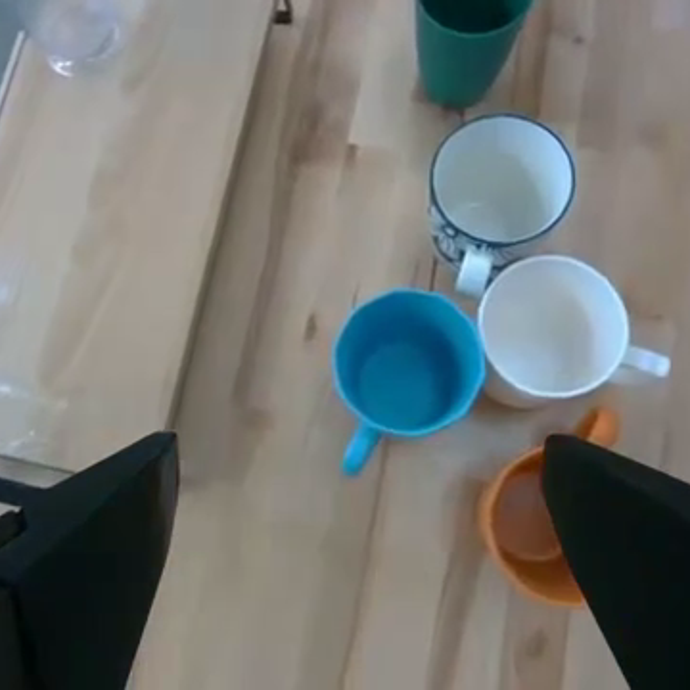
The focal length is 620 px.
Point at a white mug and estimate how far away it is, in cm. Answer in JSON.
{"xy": [503, 160], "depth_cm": 39.0}
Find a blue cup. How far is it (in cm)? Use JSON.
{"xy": [409, 355], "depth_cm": 44.8}
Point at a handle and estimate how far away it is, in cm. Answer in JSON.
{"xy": [359, 451], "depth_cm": 36.8}
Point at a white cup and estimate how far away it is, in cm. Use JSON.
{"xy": [554, 317], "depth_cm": 37.7}
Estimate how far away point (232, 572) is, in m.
0.44
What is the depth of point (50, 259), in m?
0.46
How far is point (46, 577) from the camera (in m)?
0.06
